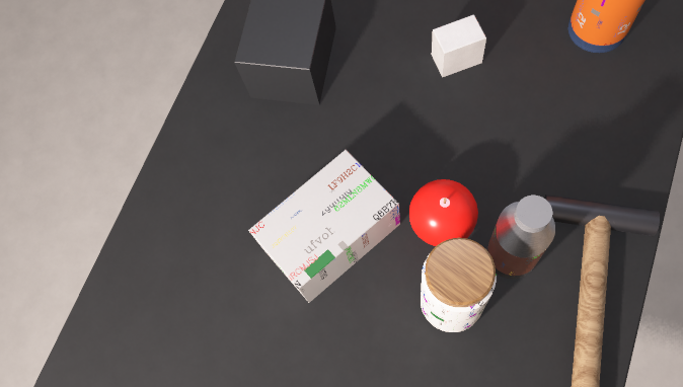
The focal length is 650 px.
the block @ column 458, row 46 camera range: 72.0 centimeters
the jar @ column 456, row 284 depth value: 54.2 centimeters
the bottle @ column 521, row 236 z-depth: 57.2 centimeters
distance the spot at column 148, row 119 to the bottle @ column 521, row 236: 146.1 centimeters
range the block @ column 458, row 46 to the jar @ column 456, row 284: 30.0 centimeters
more remote of the box @ column 287, row 43 and the spot at column 148, row 119: The spot at column 148, row 119
